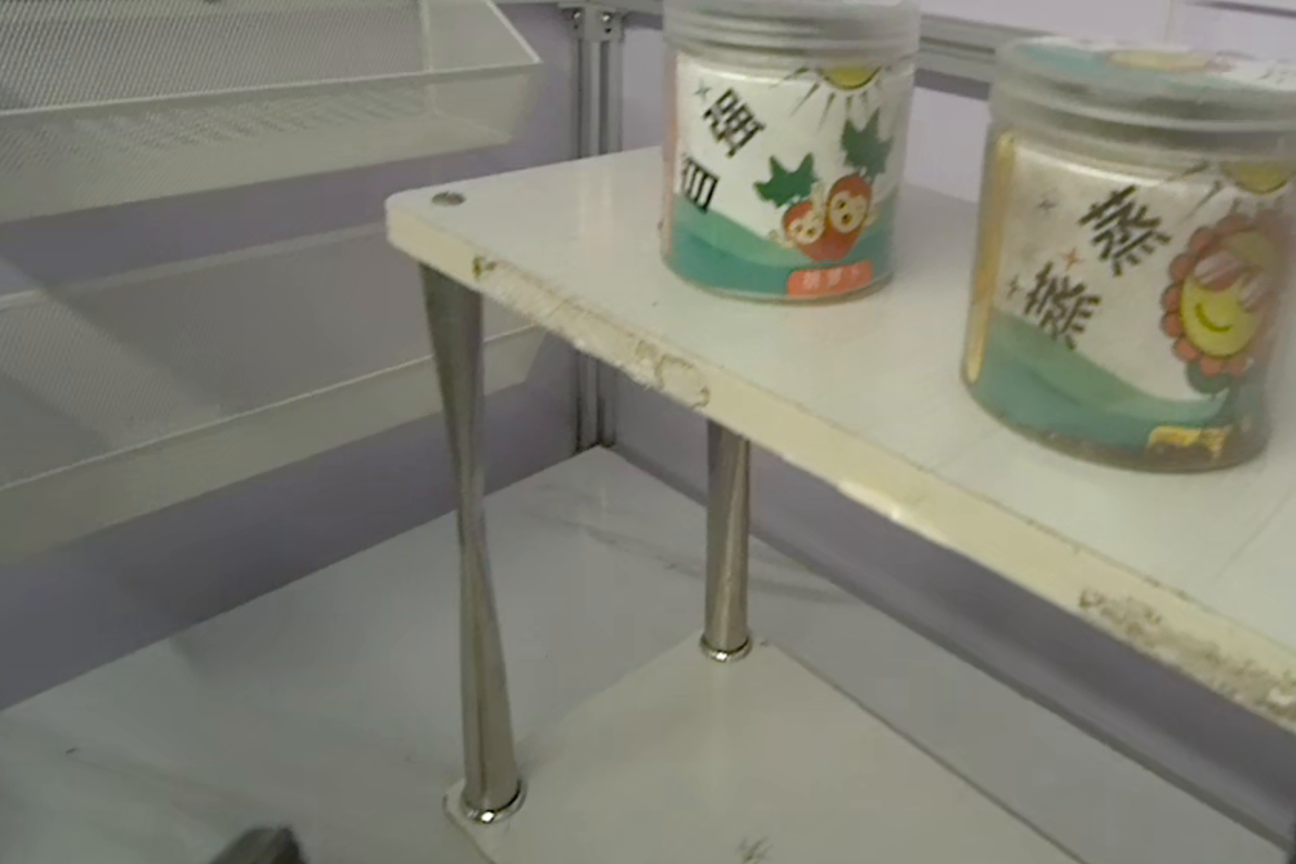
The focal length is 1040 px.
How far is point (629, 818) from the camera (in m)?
0.500
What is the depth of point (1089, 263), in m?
0.240
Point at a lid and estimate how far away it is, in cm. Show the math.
Location: (723, 14)
Endpoints: (665, 11), (918, 29)
Size in the image = √((918 − 665)² + (29 − 11)²) = 254 px
Actual size ≈ 7.9 cm
Distance = focal length × actual size / size in the image = 1040 × 7.9 / 254 = 32.3 cm
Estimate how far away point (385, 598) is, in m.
0.741
